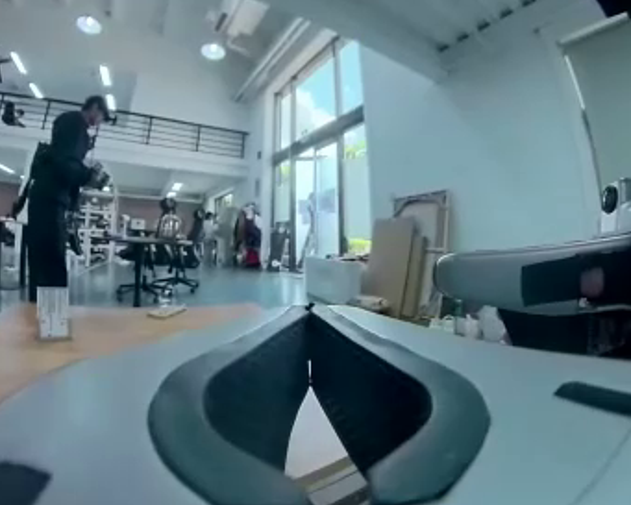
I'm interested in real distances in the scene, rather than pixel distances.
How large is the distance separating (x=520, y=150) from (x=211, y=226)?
19.112ft

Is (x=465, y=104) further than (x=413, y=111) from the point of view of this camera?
No

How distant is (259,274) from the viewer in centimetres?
517.7

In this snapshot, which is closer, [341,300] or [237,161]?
[341,300]

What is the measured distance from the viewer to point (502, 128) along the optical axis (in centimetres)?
206.0

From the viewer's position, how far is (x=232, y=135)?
6.292 meters

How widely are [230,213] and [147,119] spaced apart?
2928 mm

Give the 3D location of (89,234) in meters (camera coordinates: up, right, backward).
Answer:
(0.104, -4.534, -4.779)

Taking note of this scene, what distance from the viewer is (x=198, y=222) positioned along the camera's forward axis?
3.655 m

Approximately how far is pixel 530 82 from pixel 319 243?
385.7 cm

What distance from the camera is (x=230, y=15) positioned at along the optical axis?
3.821m

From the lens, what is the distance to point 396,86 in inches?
116.12

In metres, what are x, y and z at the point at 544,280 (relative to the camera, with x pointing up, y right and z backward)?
(-0.017, 0.093, -0.101)

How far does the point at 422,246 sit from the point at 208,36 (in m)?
6.069

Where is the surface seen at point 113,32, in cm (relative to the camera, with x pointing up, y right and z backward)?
(451.2, -451.7, -394.6)

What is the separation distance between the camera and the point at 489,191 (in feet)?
7.433

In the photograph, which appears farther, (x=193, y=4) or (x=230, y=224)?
(x=230, y=224)

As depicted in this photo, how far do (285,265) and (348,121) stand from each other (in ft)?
9.948

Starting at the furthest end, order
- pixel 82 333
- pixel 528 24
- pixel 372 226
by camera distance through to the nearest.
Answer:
pixel 372 226 → pixel 528 24 → pixel 82 333

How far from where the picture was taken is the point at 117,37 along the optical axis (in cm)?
404.9

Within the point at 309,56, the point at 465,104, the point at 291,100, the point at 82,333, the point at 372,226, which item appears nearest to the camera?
the point at 82,333

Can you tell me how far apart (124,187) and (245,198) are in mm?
2796

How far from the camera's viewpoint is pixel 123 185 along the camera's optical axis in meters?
5.374
